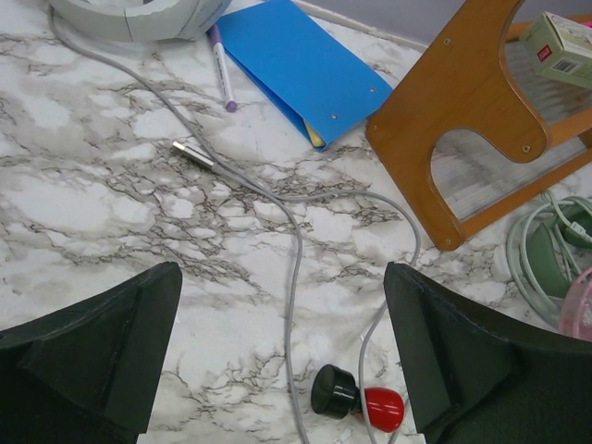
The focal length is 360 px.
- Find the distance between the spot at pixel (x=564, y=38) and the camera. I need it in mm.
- 363 millimetres.
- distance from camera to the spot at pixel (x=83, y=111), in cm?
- 35.3 centimetres.
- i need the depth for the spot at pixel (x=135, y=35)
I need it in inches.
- 14.7 inches.
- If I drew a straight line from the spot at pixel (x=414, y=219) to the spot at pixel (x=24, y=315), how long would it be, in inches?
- 15.9 inches.
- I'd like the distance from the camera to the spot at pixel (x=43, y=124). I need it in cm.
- 33.4 centimetres.
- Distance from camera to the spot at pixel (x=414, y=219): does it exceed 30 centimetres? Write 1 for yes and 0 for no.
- 1
